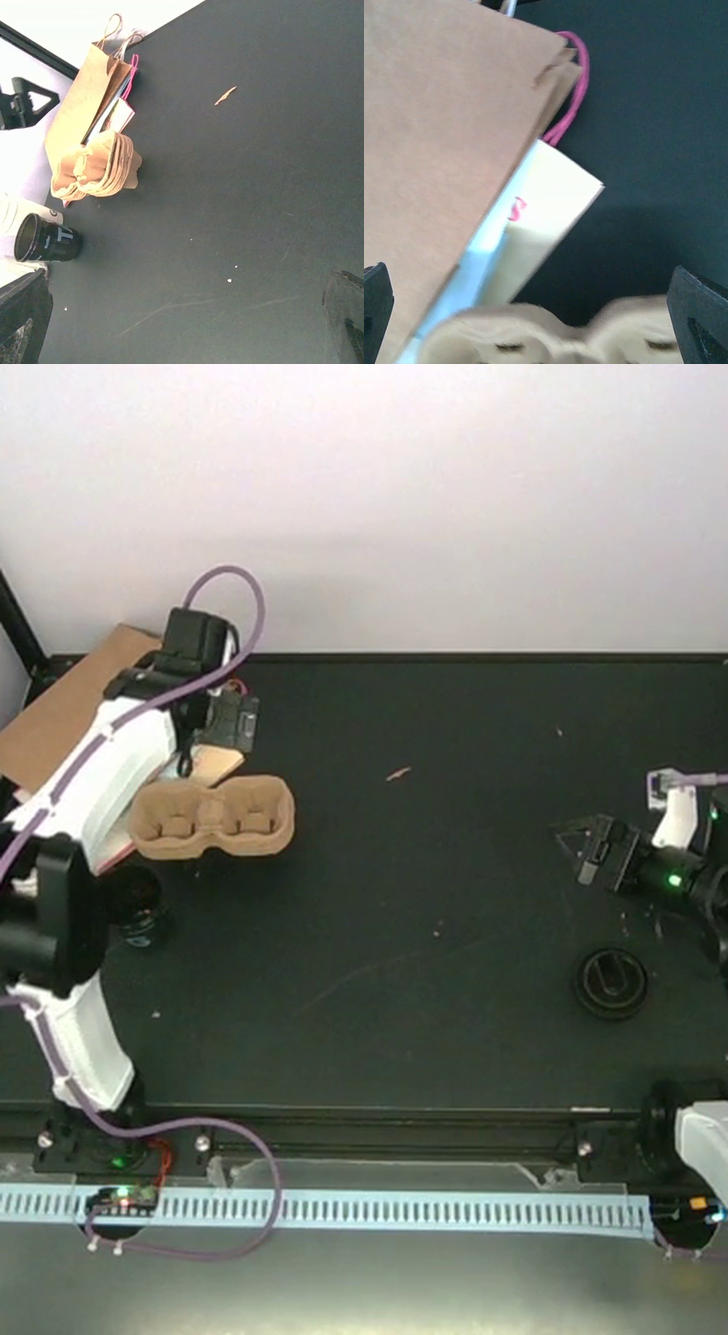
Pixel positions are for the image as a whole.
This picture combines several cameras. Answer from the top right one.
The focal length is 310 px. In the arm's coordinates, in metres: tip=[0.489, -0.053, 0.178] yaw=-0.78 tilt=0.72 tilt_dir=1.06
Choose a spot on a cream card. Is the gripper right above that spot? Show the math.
Cream card: pixel (548, 209)
Going straight down, the gripper lands at: (577, 265)
Error right in the picture ≈ -0.022 m
Error up in the picture ≈ 0.045 m
Picture right, in the arm's axes = (cos(yaw), sin(yaw)) = (cos(-0.78), sin(-0.78)) = (0.711, -0.703)
Picture up, in the arm's axes = (-sin(yaw), cos(yaw)) = (0.703, 0.711)
Move = error right × picture right + error up × picture up = -0.022 × (0.711, -0.703) + 0.045 × (0.703, 0.711) = (0.016, 0.047) m
New position = tip + move = (0.489, -0.053) + (0.016, 0.047) = (0.505, -0.006) m
Distance to move = √(0.016² + 0.047²) = 0.050 m
Lined up (within 0.02 m)? 0.050 ≥ 0.02, so no
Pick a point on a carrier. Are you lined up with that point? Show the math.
Carrier: pixel (544, 336)
Going straight down, the gripper lands at: (577, 265)
Error right in the picture ≈ -0.014 m
Error up in the picture ≈ -0.039 m
Picture right, in the arm's axes = (cos(yaw), sin(yaw)) = (cos(-0.78), sin(-0.78)) = (0.711, -0.703)
Picture up, in the arm's axes = (-sin(yaw), cos(yaw)) = (0.703, 0.711)
Move = error right × picture right + error up × picture up = -0.014 × (0.711, -0.703) + (-0.039) × (0.703, 0.711) = (-0.037, -0.018) m
New position = tip + move = (0.489, -0.053) + (-0.037, -0.018) = (0.452, -0.071) m
Distance to move = √((-0.037)² + (-0.018)²) = 0.041 m
Lined up (within 0.02 m)? 0.041 ≥ 0.02, so no
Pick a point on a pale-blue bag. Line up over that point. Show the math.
Pale-blue bag: pixel (478, 246)
Going straight down, the gripper lands at: (577, 265)
Error right in the picture ≈ -0.076 m
Error up in the picture ≈ 0.013 m
Picture right, in the arm's axes = (cos(yaw), sin(yaw)) = (cos(-0.78), sin(-0.78)) = (0.711, -0.703)
Picture up, in the arm's axes = (-sin(yaw), cos(yaw)) = (0.703, 0.711)
Move = error right × picture right + error up × picture up = -0.076 × (0.711, -0.703) + 0.013 × (0.703, 0.711) = (-0.045, 0.063) m
New position = tip + move = (0.489, -0.053) + (-0.045, 0.063) = (0.444, 0.010) m
Distance to move = √((-0.045)² + 0.063²) = 0.077 m
Lined up before moving (within 0.02 m)? 0.077 ≥ 0.02, so no
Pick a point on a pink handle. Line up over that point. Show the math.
Pink handle: pixel (579, 85)
Going straight down, the gripper lands at: (577, 265)
Error right in the picture ≈ 0.008 m
Error up in the picture ≈ 0.148 m
Picture right, in the arm's axes = (cos(yaw), sin(yaw)) = (cos(-0.78), sin(-0.78)) = (0.711, -0.703)
Picture up, in the arm's axes = (-sin(yaw), cos(yaw)) = (0.703, 0.711)
Move = error right × picture right + error up × picture up = 0.008 × (0.711, -0.703) + 0.148 × (0.703, 0.711) = (0.110, 0.100) m
New position = tip + move = (0.489, -0.053) + (0.110, 0.100) = (0.599, 0.047) m
Distance to move = √(0.110² + 0.100²) = 0.149 m
Lined up before moving (within 0.02 m)? 0.149 ≥ 0.02, so no
